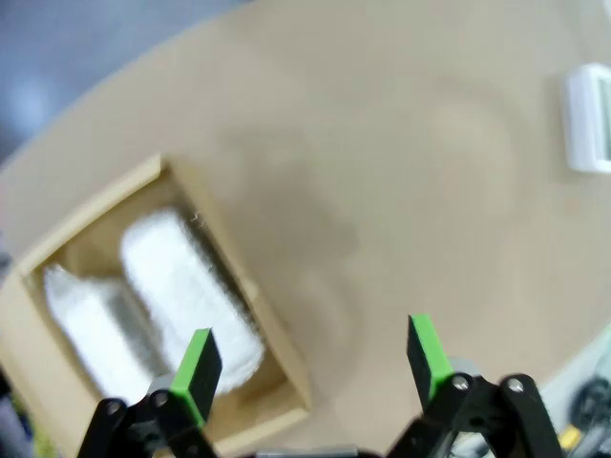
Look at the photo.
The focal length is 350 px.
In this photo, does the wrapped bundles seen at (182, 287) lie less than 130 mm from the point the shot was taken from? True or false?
false
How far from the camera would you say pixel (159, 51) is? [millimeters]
About 302 mm.
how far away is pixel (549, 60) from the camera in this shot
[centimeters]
I'd say 32.4 cm.
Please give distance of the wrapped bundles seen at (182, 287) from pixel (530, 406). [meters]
Estimated: 0.241 m.
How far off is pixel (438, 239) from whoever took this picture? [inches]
13.7 in from the camera.
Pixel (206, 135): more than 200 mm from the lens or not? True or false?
true
